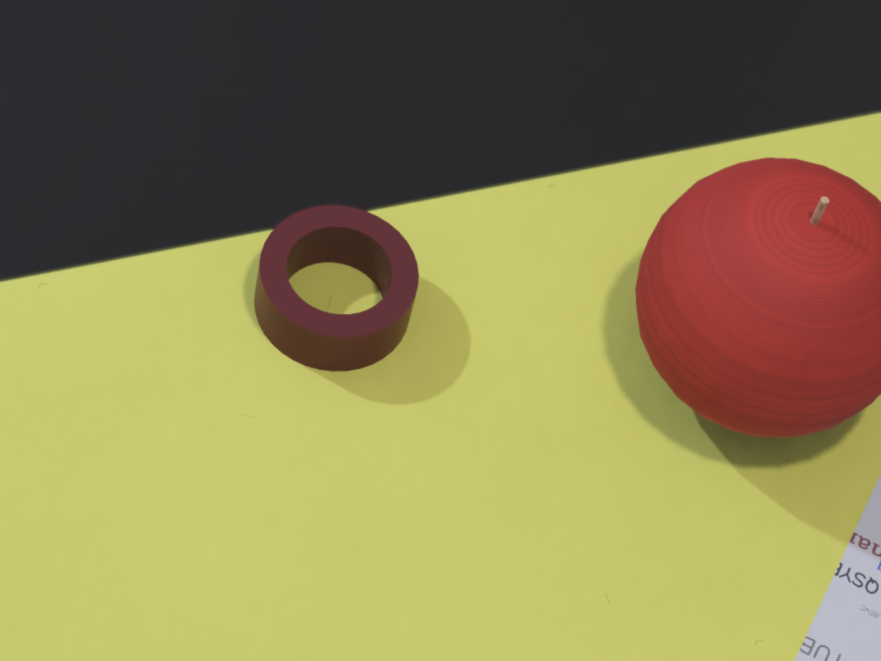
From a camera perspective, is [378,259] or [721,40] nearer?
[378,259]

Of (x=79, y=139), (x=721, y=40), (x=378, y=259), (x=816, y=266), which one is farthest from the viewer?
(x=721, y=40)

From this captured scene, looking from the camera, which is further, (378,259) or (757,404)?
(378,259)

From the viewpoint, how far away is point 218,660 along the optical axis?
599mm

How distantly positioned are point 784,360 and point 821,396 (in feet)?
0.057

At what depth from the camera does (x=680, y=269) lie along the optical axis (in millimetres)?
623

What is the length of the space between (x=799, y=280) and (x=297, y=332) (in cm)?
14.7

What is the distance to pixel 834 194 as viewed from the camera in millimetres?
626

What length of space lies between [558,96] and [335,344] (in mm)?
1230

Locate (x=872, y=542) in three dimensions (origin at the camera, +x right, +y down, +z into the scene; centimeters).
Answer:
(12.9, 6.3, 65.2)

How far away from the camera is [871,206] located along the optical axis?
2.068 feet

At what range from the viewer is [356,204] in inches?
69.10

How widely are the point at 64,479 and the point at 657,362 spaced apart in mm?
175

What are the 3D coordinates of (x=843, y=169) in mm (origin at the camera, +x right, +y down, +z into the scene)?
(135, -54, 731)

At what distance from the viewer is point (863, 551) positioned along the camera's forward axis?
2.131 feet

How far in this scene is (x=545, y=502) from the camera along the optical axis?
642mm

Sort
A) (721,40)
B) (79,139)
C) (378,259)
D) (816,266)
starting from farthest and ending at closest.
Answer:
(721,40), (79,139), (378,259), (816,266)

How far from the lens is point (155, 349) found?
651 mm

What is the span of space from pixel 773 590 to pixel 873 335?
82mm

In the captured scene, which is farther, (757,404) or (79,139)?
(79,139)

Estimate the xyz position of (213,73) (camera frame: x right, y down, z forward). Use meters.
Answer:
(-0.188, -0.213, 1.807)

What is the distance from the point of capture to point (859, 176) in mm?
731

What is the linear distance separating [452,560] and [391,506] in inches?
0.95
